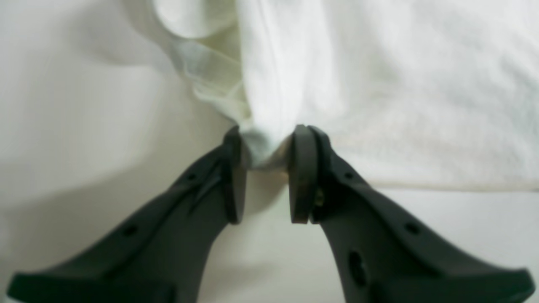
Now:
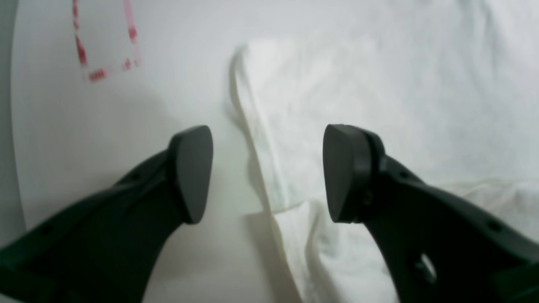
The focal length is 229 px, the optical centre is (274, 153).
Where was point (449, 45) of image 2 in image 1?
out of view
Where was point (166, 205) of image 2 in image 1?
on the gripper
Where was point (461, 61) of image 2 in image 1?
out of view
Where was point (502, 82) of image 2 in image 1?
out of view
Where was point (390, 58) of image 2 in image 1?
out of view
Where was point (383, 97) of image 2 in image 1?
out of view
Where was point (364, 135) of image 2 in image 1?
on the gripper
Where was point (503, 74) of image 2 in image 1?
out of view
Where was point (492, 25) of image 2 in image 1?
out of view
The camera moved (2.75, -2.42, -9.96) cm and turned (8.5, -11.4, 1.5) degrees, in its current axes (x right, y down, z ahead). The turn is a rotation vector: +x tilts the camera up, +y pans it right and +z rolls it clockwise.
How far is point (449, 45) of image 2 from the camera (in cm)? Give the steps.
In image 1: out of view, so can't triangulate
Estimated depth ~ 19.6 cm
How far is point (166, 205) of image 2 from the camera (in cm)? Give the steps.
In image 1: it moves with the camera, so can't triangulate
Estimated depth ~ 8.2 cm
